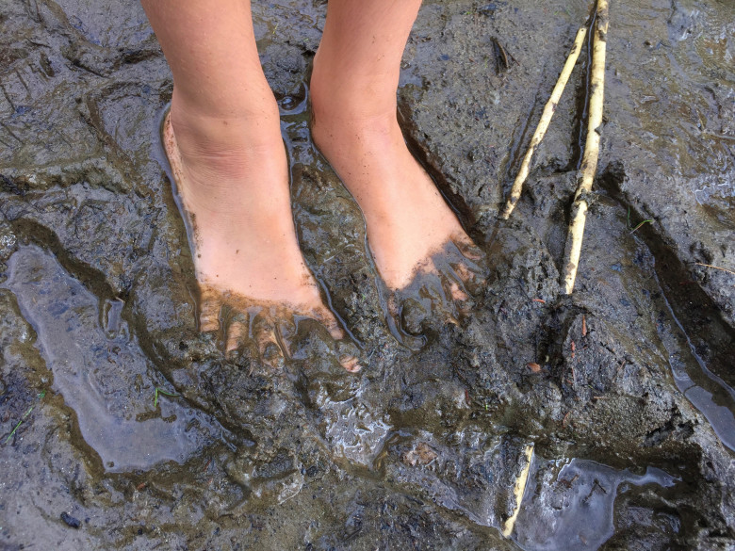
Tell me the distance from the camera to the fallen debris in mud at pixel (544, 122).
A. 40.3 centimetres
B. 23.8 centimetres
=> A
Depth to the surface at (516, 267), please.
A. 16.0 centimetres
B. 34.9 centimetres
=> B
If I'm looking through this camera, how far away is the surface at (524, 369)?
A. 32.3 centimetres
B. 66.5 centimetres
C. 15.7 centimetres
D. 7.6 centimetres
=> A
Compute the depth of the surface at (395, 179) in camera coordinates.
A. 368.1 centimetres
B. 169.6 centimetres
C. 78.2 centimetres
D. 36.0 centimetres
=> D
